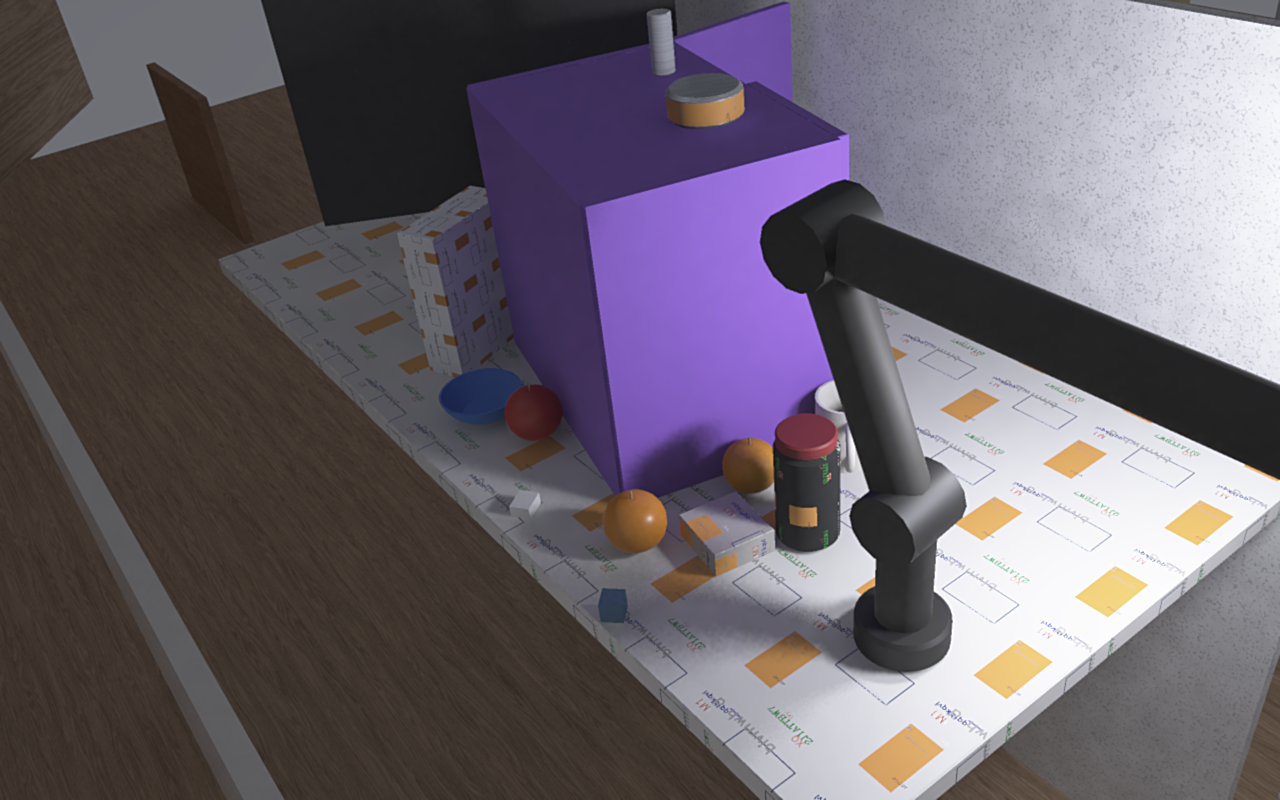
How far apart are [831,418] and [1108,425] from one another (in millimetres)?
344

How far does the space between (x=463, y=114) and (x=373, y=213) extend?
21.7 centimetres

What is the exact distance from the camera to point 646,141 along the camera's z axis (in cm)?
119.1

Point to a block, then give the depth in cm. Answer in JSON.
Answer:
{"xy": [525, 504], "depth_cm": 128.1}

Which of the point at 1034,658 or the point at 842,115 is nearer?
the point at 1034,658

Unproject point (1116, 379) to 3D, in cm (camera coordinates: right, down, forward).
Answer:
(31.4, -1.4, 73.4)

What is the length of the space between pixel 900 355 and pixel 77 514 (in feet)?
7.137

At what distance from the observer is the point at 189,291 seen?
370.4 centimetres

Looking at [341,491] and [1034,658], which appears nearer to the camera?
[1034,658]

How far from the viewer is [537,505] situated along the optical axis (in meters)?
1.296

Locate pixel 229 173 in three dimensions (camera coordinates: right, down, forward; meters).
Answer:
(-1.409, -0.777, 3.826)

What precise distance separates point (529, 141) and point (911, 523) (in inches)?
23.41

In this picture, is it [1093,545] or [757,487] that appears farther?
[757,487]

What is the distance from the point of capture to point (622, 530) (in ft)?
3.868

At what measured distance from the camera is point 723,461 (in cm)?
126.9

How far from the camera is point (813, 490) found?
3.725 ft

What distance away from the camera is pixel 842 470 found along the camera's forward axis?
4.237 feet

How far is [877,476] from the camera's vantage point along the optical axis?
0.957 metres
